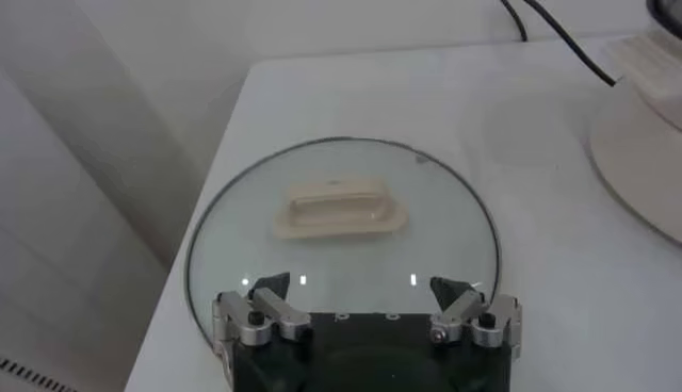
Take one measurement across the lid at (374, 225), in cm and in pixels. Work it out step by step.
Physical span ≈ 28.3 cm
Edges: (190, 245), (488, 214)
Span in pixels = √((488 - 190)² + (245 - 214)²) = 300 px
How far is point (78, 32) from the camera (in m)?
0.542
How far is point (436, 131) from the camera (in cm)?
42.7
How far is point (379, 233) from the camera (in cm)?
32.2
